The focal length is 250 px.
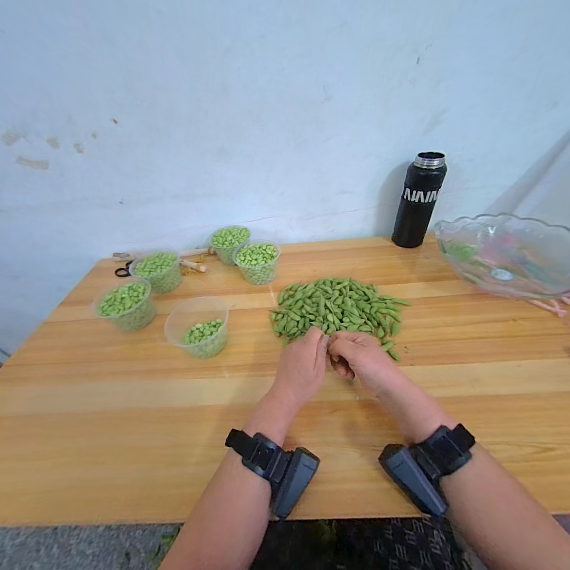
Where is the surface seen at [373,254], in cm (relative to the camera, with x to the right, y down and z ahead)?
(23.5, -8.2, 65.4)

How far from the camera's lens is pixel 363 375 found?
32.2 centimetres

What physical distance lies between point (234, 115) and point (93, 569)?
140.2cm

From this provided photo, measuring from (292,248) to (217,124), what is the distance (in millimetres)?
345

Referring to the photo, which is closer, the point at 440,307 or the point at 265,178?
the point at 440,307

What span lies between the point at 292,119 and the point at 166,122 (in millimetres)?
278

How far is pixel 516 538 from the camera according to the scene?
226 millimetres

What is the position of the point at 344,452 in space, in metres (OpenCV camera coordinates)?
(0.083, 0.233, 0.342)

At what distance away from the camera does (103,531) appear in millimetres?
851

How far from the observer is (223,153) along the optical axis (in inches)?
22.89

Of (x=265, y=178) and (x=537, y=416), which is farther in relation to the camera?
(x=265, y=178)

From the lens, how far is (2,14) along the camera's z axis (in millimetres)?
426

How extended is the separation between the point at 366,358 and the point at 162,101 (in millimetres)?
639

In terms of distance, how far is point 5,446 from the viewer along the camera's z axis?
0.392 m

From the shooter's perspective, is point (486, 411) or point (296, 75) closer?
point (486, 411)

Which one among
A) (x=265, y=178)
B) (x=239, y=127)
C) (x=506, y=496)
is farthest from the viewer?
(x=265, y=178)

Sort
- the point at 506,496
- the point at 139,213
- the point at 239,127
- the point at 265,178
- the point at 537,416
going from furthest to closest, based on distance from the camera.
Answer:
the point at 139,213 > the point at 265,178 > the point at 239,127 > the point at 537,416 > the point at 506,496

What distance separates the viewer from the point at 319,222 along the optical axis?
707 millimetres

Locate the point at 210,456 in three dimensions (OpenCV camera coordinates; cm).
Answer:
(-10.7, 24.5, 35.1)

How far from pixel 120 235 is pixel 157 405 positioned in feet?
1.912

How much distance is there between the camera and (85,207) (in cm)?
69.8

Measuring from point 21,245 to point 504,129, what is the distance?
147.4 centimetres

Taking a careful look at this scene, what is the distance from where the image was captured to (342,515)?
301mm
